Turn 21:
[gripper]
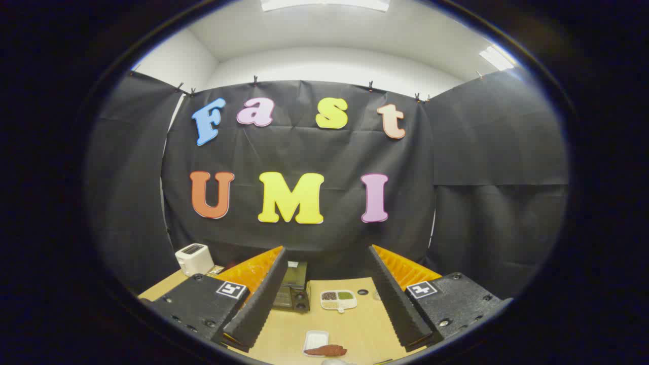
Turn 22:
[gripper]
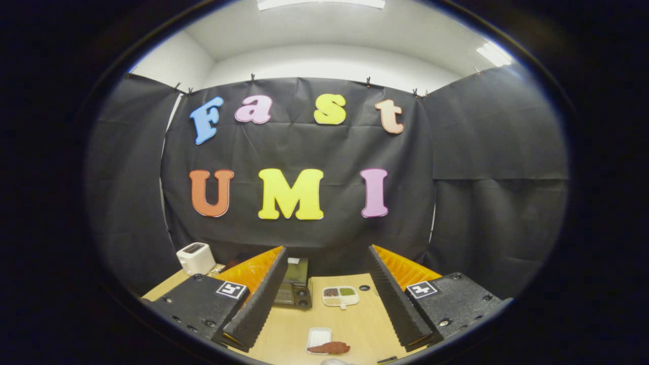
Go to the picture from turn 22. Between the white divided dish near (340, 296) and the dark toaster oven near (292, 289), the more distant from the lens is the white divided dish.
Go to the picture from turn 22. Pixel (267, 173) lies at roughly 0.835 meters from the camera.
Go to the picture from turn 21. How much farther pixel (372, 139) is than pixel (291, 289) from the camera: 0.469 meters.
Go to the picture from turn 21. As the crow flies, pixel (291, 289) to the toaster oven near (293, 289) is 0.005 meters.
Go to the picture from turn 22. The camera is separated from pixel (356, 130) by 0.884 meters.
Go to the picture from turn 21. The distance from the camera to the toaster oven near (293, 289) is 0.420 meters.
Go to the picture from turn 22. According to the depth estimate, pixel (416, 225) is 0.864 meters from the camera.
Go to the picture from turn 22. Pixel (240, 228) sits 0.783 meters from the camera.
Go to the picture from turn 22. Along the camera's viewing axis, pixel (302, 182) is 0.858 meters out.
